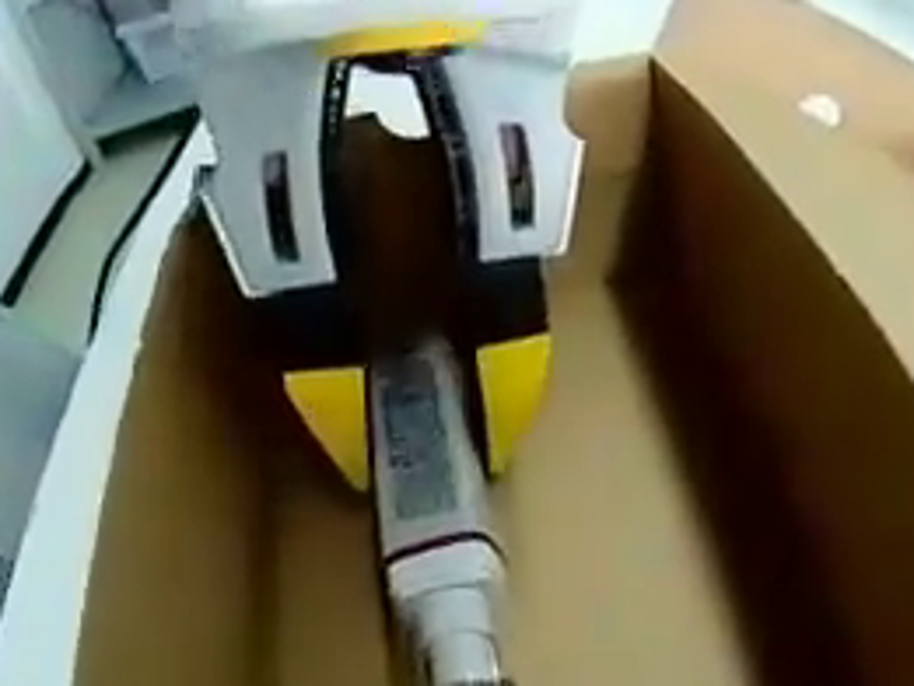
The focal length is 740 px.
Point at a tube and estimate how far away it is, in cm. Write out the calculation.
Location: (432, 491)
Edge pixels: (379, 543), (489, 525)
Size in the image = sqrt((489 - 379)^2 + (543 - 525)^2) = 111 px
Real size: about 2.8 cm
Distance = focal length * real size / size in the image = 740 * 2.8 / 111 = 18.7 cm
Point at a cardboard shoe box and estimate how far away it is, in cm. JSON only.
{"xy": [891, 505], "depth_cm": 12.6}
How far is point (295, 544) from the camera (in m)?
0.221
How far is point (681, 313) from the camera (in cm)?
24.3
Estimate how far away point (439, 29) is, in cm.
9.8
